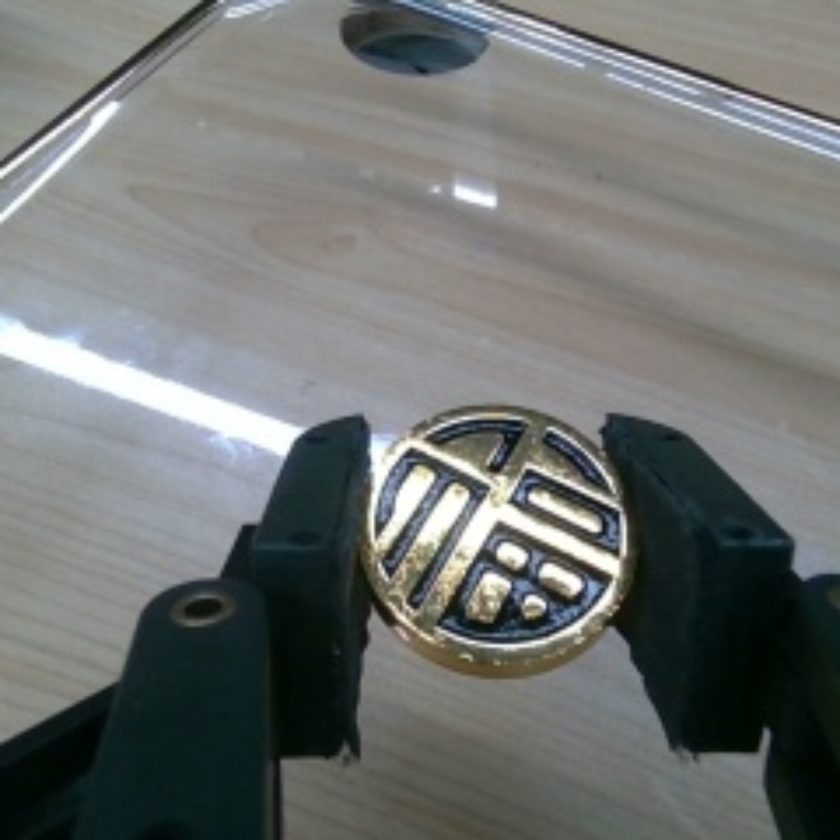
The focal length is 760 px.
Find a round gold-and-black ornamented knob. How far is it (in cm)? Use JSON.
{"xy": [495, 523], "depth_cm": 8.9}
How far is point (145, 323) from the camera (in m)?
0.188
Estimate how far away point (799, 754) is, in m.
0.068
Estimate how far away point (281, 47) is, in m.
0.247
